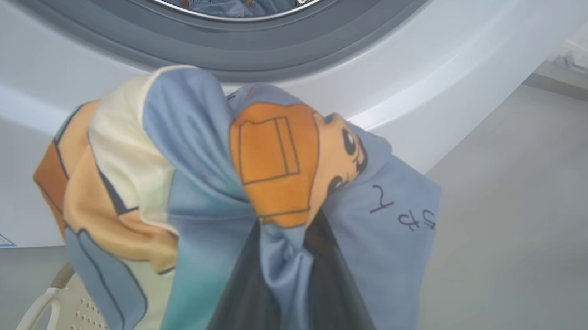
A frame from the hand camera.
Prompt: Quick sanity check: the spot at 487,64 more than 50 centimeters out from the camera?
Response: No

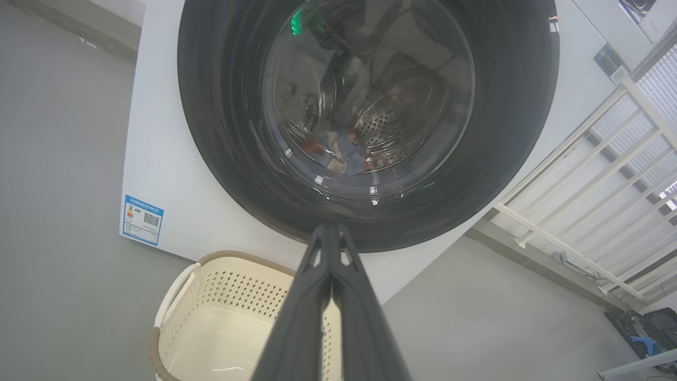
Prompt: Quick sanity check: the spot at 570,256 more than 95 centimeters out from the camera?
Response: Yes

